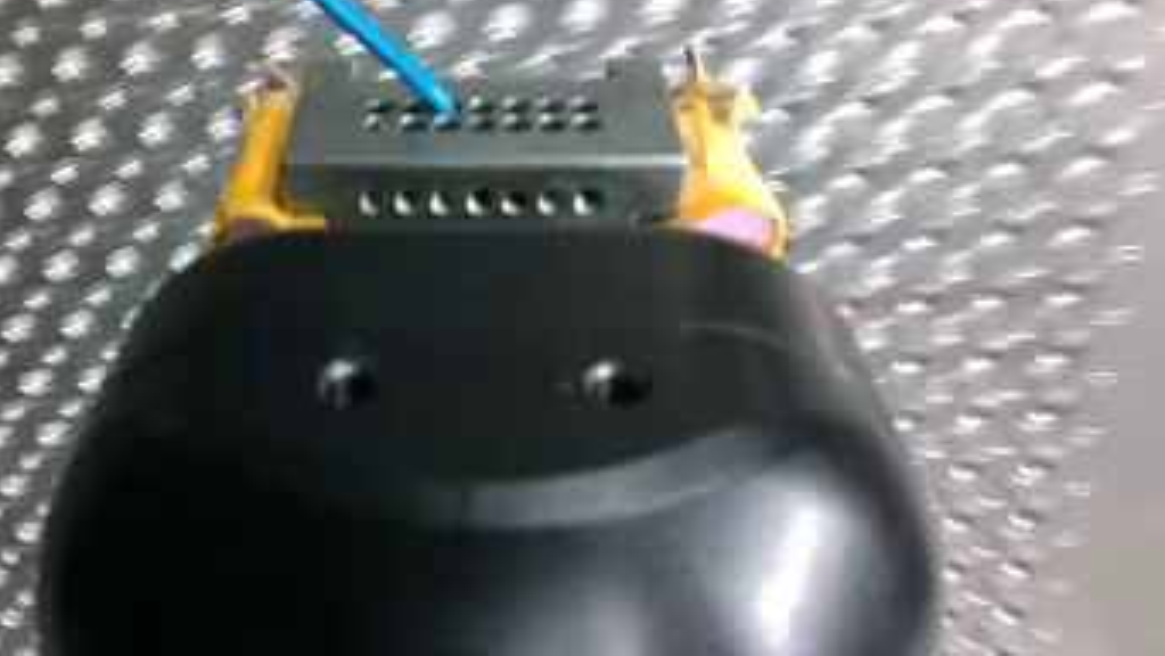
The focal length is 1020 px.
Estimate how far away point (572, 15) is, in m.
0.27
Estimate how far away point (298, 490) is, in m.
0.07
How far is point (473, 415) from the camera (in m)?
0.07
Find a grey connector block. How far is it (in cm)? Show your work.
Location: (555, 152)
Edges: (288, 144), (681, 139)
Span in pixels = √((681 - 288)² + (144 - 139)²) = 393 px
Real span ≈ 4.7 cm
Depth = focal length · real span / span in pixels = 1020 · 4.7 / 393 = 12.2 cm
